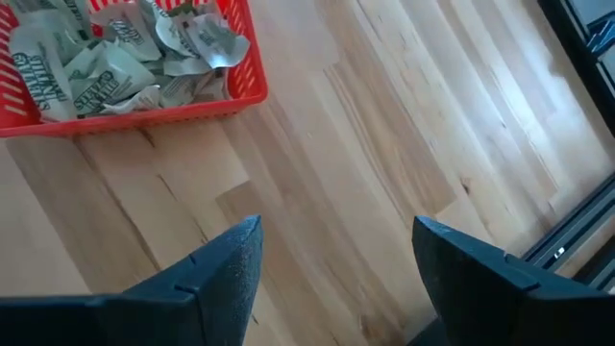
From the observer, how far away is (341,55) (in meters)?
0.290

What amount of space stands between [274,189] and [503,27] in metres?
0.321

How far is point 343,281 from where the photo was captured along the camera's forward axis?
0.259m

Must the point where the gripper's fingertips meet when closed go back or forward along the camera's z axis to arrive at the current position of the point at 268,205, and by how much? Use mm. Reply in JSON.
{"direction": "forward", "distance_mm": 143}

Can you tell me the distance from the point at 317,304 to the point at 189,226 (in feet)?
0.386

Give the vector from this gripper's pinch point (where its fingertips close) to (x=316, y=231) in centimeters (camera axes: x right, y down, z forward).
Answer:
(-0.7, 2.9, 15.0)

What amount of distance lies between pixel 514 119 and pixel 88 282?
0.414m

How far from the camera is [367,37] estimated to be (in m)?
0.301

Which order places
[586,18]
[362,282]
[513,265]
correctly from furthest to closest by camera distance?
[586,18] > [362,282] > [513,265]

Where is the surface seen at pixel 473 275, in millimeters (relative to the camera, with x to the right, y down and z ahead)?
(38, 24, 73)

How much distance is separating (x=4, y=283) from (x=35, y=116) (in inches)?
4.27

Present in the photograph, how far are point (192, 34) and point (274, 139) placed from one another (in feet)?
0.323

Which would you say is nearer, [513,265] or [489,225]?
[513,265]

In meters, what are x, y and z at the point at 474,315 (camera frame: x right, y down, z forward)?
(0.038, 0.034, 0.073)

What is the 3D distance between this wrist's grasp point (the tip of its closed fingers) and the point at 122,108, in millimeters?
150

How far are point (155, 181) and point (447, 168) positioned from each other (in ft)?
0.849

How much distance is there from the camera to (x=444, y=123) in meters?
0.311

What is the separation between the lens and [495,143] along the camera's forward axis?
0.325 m

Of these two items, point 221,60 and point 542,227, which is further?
point 542,227

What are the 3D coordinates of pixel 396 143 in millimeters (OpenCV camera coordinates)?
(78, -28, 293)

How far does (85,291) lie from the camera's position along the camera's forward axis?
210 millimetres

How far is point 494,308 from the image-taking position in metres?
0.067

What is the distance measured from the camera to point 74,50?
0.193 meters

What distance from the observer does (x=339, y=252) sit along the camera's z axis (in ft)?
0.860

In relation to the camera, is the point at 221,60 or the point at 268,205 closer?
the point at 221,60

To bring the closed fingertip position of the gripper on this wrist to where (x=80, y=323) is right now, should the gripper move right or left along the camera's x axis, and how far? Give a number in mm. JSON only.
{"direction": "left", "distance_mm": 37}

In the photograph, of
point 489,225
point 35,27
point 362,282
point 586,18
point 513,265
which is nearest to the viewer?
point 513,265
